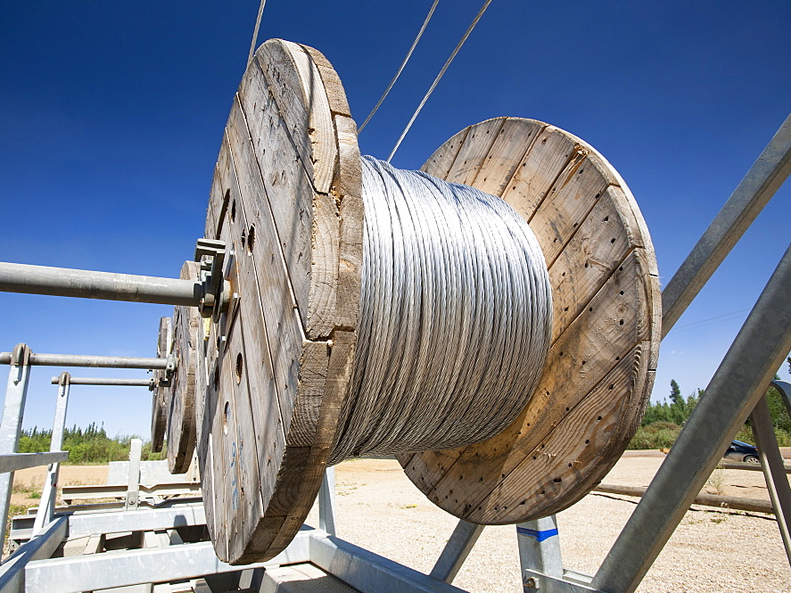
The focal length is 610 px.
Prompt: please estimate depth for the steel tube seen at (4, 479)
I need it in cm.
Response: The steel tube seen at (4, 479) is at a depth of 219.7 cm.

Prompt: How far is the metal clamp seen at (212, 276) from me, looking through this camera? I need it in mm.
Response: Measured from the camera, the metal clamp seen at (212, 276) is 1325 mm away.

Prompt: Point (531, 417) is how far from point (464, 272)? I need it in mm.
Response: Taking depth into account, point (464, 272) and point (531, 417) are 356 mm apart.

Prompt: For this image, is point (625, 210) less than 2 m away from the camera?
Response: Yes

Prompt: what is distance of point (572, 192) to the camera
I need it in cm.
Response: From the lens, point (572, 192) is about 132.6 cm away.

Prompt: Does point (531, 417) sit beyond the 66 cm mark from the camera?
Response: Yes

